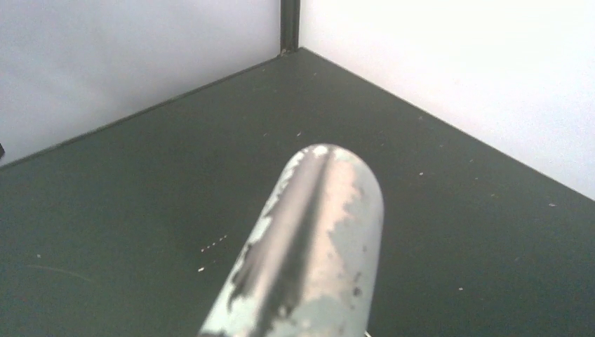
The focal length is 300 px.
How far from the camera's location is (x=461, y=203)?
0.36 metres

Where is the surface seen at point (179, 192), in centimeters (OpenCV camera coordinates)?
(-13.6, 2.8, 35.9)

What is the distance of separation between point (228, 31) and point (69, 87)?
0.28 metres

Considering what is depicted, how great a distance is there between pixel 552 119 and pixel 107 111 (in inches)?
25.07

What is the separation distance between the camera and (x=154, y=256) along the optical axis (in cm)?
30.3

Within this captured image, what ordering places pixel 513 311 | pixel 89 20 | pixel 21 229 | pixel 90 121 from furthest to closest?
pixel 90 121 → pixel 89 20 → pixel 21 229 → pixel 513 311

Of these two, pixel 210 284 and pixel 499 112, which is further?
pixel 499 112

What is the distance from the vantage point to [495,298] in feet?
0.93

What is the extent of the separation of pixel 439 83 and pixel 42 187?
56.2 centimetres

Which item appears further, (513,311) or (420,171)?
(420,171)

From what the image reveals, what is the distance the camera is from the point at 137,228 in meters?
0.32

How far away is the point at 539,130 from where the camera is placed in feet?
1.31

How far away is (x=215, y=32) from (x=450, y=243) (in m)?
0.50

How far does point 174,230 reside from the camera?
0.32 metres

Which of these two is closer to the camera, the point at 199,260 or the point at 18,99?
the point at 199,260

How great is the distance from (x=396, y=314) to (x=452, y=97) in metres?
0.35

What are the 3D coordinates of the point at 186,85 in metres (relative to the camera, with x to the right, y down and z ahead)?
(-0.197, -0.155, 0.558)

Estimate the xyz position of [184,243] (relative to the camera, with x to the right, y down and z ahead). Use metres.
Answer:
(-0.114, 0.076, 0.313)

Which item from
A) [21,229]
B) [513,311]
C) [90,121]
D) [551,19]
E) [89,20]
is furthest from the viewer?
[90,121]

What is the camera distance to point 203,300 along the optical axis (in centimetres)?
27.5

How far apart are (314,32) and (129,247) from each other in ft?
1.70

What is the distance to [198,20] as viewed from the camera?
0.51m

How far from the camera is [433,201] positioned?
36.1 centimetres
